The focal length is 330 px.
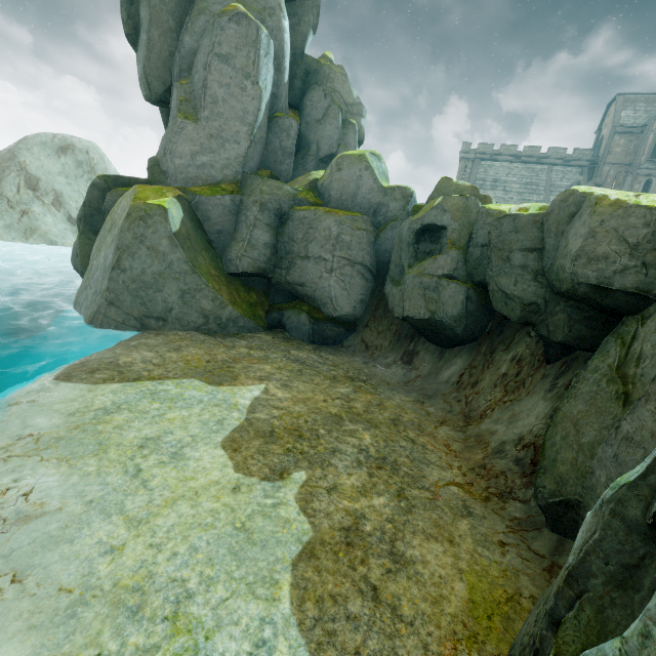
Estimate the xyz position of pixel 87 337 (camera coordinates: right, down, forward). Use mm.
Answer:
(-9538, 386, 13016)

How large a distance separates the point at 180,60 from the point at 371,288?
1438cm

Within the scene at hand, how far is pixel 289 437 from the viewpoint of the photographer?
292 inches

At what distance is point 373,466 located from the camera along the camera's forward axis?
6.88 meters

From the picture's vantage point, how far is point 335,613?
3953 mm

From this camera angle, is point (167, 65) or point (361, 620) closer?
point (361, 620)

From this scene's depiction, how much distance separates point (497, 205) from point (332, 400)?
26.4ft

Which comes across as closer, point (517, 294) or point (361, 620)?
point (361, 620)

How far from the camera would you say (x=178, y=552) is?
4.36m

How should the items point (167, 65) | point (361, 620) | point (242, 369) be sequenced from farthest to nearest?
point (167, 65) > point (242, 369) > point (361, 620)

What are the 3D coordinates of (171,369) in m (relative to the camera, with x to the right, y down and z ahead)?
(-4.65, 1.23, 9.76)

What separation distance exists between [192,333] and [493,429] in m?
11.2

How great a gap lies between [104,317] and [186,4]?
1589cm

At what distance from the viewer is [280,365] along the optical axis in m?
11.6

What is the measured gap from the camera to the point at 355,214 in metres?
14.4

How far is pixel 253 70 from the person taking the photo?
15414mm

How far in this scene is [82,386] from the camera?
26.6 feet

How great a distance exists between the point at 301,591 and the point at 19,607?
3.05 metres

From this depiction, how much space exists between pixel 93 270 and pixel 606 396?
57.1 feet

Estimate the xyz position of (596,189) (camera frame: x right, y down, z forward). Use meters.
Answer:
(5.52, -2.86, 6.76)

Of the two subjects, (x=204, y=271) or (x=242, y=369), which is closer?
(x=242, y=369)

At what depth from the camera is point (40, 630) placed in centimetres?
334

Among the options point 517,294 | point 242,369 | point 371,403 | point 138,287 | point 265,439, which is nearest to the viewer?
point 265,439
